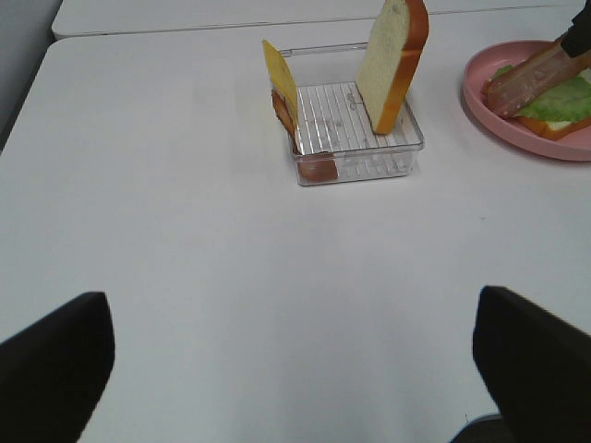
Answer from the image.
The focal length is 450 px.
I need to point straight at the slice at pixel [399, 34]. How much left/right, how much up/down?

Right 11.3 cm and up 6.6 cm.

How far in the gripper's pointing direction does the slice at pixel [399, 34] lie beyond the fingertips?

39.1 cm.

